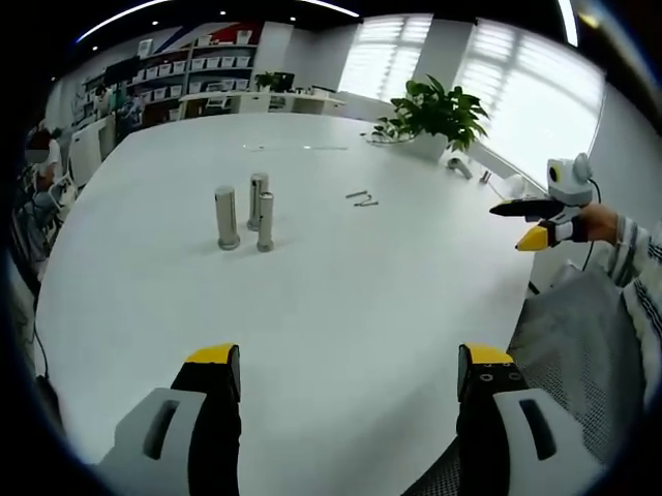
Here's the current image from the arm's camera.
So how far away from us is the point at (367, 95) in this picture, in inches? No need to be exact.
116 inches
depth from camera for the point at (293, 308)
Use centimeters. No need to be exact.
18 centimeters
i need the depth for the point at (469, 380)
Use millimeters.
74 millimeters
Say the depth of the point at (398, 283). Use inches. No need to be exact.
9 inches
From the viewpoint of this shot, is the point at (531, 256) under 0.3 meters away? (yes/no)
No
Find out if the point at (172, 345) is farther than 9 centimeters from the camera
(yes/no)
Yes
